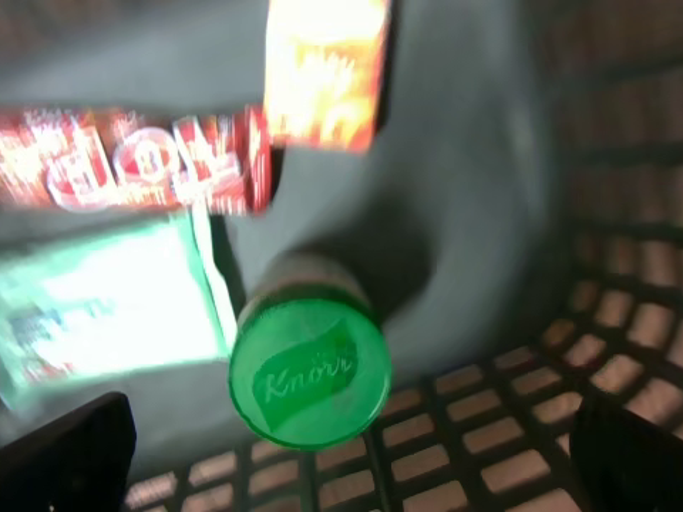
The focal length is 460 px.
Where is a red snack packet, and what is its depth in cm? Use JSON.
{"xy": [76, 158], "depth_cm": 22.5}
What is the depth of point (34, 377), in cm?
24.8
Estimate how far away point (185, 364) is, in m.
0.266
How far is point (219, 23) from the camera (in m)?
0.230
